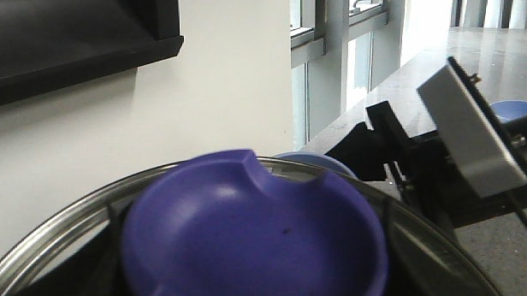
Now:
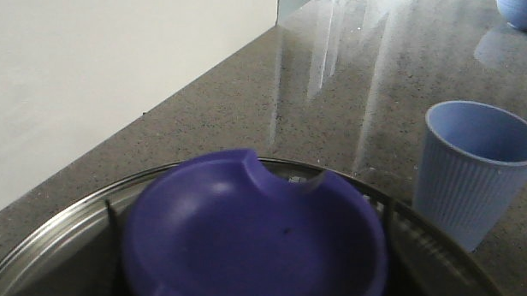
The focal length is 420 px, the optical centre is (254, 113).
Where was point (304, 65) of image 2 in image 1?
hidden
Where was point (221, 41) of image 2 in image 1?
hidden
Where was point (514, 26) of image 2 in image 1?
hidden
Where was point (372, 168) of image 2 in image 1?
hidden
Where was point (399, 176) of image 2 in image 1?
out of view
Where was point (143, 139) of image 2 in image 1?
hidden
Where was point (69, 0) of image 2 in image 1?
hidden
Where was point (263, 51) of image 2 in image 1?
hidden
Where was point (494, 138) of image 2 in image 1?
hidden
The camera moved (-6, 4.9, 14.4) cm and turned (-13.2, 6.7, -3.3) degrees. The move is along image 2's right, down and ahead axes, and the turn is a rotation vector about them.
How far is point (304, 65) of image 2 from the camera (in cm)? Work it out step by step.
Same point in image 1: hidden, so can't triangulate
Depth by eye ≈ 62.4 cm
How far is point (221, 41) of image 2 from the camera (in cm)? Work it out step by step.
Same point in image 1: hidden, so can't triangulate
Depth by eye ≈ 61.2 cm
